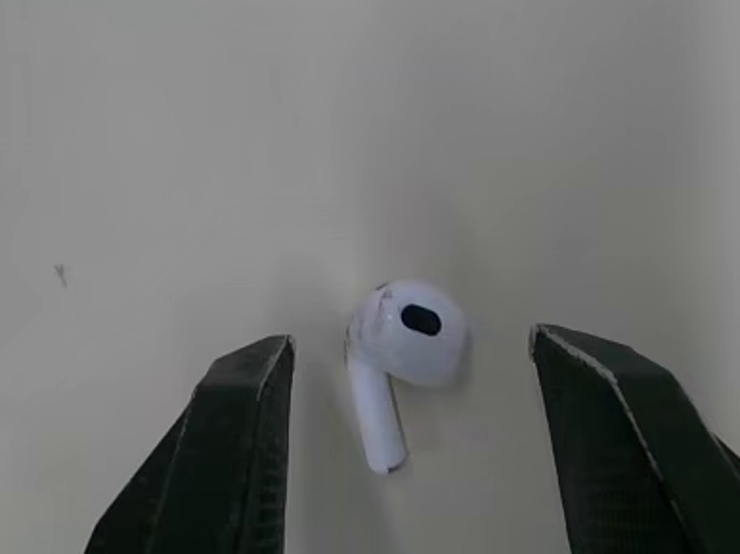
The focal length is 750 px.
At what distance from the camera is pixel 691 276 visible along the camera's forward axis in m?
0.117

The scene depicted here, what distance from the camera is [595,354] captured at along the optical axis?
8.2 cm

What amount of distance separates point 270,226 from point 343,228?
0.035 ft

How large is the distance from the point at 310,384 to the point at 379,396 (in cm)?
1.1

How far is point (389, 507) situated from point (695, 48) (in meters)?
0.084

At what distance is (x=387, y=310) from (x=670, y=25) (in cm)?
6.1

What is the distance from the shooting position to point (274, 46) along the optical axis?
108mm

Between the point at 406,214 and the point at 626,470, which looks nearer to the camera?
the point at 626,470

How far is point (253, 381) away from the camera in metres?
0.078

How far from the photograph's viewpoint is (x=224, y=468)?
6.7cm

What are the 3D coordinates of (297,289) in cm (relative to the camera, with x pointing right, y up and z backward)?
(-1.1, -0.2, -11.1)

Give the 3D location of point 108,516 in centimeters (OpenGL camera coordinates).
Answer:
(-2.3, -2.1, -6.5)

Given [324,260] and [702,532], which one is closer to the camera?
[702,532]

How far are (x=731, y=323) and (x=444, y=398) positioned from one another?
0.048 m

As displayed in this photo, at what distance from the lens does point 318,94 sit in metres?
0.109

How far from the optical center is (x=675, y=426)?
2.69 inches

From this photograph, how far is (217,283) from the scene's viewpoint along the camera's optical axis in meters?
0.111

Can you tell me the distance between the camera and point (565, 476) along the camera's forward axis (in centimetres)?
8.8

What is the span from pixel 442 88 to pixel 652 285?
0.146 feet

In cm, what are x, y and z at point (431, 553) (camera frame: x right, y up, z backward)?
(0.9, -4.2, -11.3)
